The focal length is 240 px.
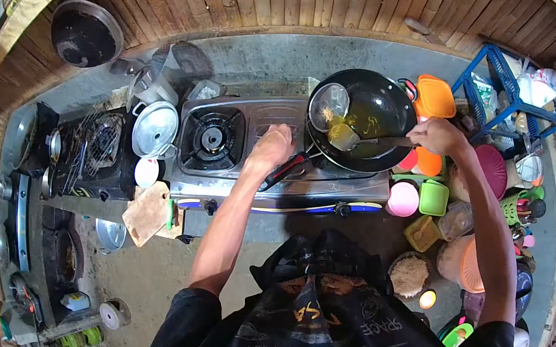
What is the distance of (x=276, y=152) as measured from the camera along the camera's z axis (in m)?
0.419

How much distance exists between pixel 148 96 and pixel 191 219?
0.470m

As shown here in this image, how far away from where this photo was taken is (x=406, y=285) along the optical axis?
663 mm

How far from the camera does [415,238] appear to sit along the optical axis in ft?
2.245

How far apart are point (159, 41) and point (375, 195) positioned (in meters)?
0.873

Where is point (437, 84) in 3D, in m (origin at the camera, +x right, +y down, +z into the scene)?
(0.552, -0.322, 0.648)

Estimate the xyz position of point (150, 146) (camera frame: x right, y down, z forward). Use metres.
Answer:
(-0.467, -0.095, 0.764)

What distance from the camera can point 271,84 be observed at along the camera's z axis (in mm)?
896

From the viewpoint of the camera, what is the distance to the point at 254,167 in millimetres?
405

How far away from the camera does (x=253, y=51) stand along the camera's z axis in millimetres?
713

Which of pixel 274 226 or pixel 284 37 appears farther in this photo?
pixel 274 226

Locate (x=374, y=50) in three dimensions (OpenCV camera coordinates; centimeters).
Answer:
(30.0, -40.7, 64.7)

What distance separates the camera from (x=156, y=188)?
807 mm

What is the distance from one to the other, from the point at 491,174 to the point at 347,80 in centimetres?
60.0

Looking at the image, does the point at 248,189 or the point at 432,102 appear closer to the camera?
the point at 248,189

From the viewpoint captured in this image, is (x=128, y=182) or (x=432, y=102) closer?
(x=432, y=102)

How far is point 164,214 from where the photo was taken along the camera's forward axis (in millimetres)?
782

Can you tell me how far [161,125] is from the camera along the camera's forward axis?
2.606 feet

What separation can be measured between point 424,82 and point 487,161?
36.2 cm

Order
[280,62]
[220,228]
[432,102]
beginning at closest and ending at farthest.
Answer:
[220,228]
[432,102]
[280,62]

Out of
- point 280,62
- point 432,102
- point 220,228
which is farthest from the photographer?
point 280,62

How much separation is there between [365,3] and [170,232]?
3.105 ft

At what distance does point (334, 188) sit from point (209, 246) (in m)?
0.419
